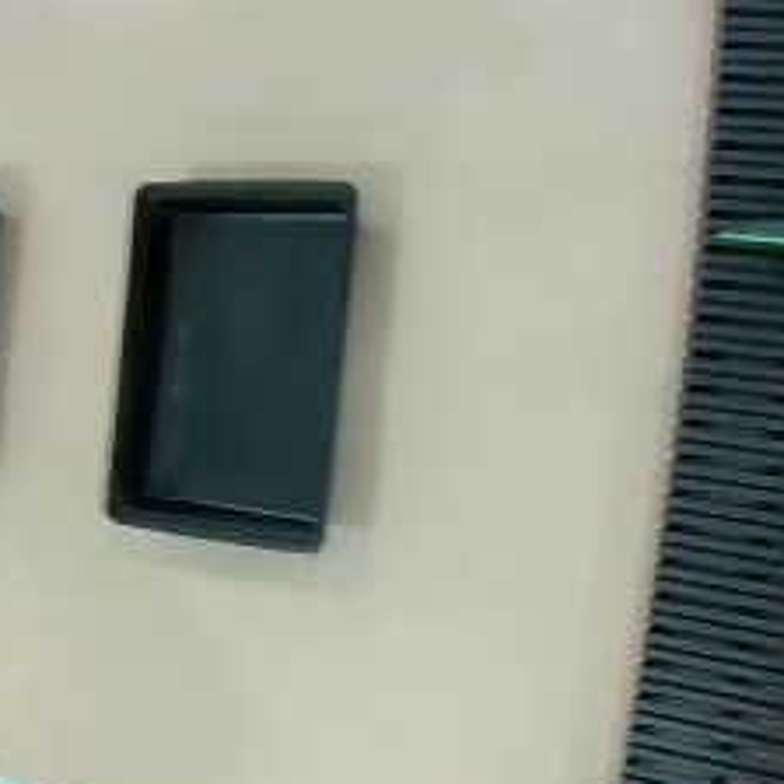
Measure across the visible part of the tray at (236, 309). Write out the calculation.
Real size ≈ 18.7 cm
Edge pixels: (216, 535), (248, 183)
Size in pixels = √((248 − 216)² + (535 − 183)²) = 353 px
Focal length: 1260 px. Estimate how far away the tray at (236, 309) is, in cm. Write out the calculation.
Depth = focal length × real size ÷ size in pixels = 1260 × 18.7 ÷ 353 = 66.7 cm
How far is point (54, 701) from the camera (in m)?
0.755
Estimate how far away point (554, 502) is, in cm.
59.9
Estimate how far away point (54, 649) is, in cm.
75.4
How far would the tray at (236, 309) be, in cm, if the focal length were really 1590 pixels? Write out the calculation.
Depth = focal length × real size ÷ size in pixels = 1590 × 18.7 ÷ 353 = 84.2 cm
